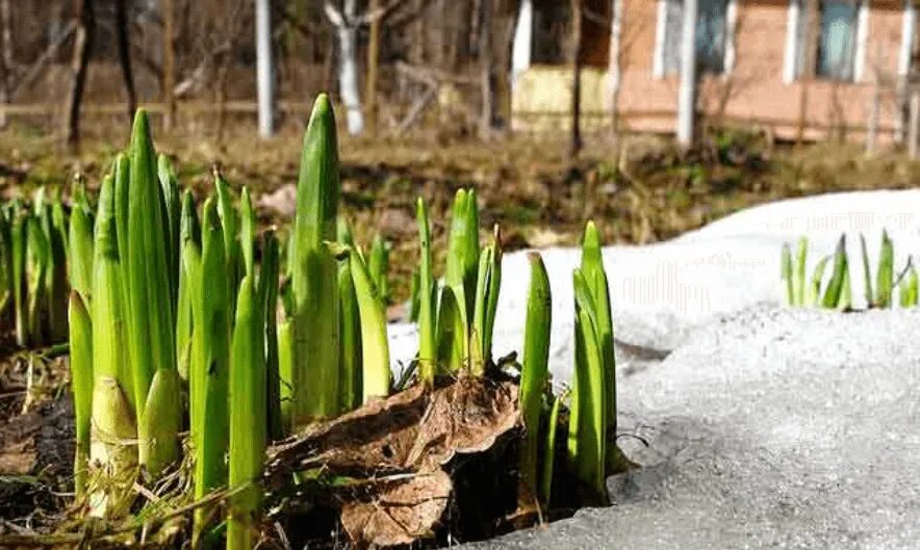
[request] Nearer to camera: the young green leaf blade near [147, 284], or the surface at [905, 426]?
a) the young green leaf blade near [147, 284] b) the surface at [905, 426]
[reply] a
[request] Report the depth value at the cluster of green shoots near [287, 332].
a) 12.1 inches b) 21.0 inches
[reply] b
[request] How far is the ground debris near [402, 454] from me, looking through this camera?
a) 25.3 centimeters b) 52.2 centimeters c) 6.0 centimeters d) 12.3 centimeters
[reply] b
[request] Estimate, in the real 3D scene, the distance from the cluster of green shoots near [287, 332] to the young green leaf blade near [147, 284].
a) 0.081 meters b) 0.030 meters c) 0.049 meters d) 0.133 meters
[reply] c
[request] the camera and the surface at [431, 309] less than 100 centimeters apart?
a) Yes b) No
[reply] a
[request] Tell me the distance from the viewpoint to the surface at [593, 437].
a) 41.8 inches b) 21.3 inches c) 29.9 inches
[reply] b
